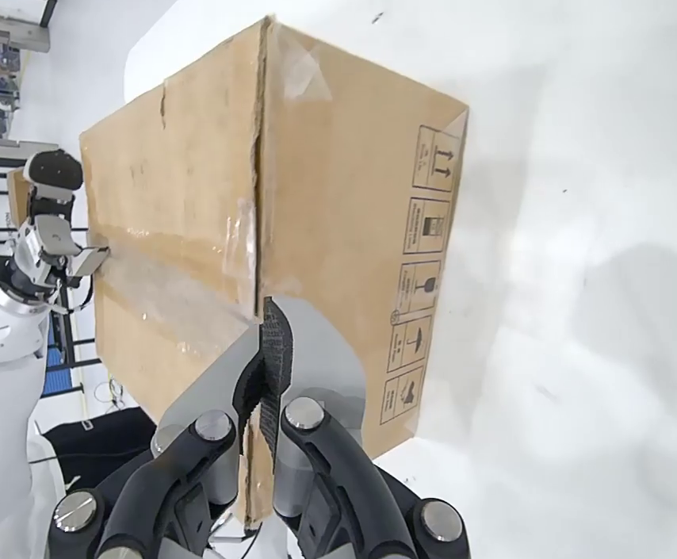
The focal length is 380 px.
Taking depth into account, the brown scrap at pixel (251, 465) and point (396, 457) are 18cm apart.
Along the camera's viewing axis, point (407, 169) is 23cm out.
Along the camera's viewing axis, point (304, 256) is 18cm out.
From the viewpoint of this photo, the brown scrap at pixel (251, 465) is 18cm away.
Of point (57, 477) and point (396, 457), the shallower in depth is point (396, 457).
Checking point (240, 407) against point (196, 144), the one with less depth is point (240, 407).
